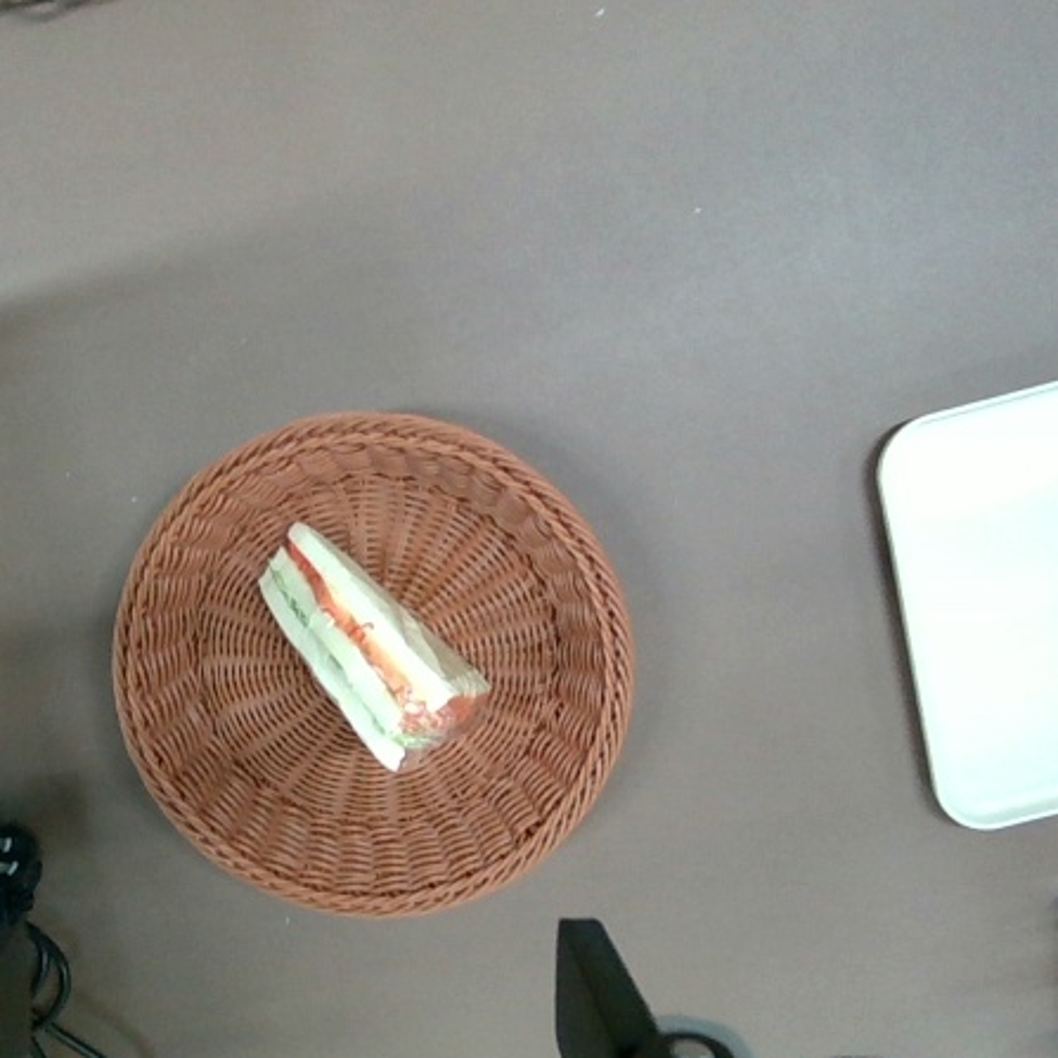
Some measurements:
Which of the triangular white-bread sandwich at (396, 678) or the basket at (247, 756) would a compact lightbox more easily hold for photographing?
Options: the triangular white-bread sandwich | the basket
the triangular white-bread sandwich
If a sorter got both items wrong, which would it have put in the 'small' bin: the triangular white-bread sandwich at (396, 678) or the basket at (247, 756)?
Options: the basket | the triangular white-bread sandwich
the basket
Cropping away the half of the image with the part of the basket at (247, 756), which half would be kept, left or right?
Options: right | left
right
